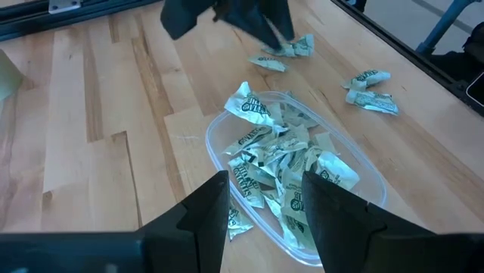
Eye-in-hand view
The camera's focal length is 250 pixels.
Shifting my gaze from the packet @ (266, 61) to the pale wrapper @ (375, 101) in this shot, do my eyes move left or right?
right
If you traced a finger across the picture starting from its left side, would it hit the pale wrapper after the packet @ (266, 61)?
yes
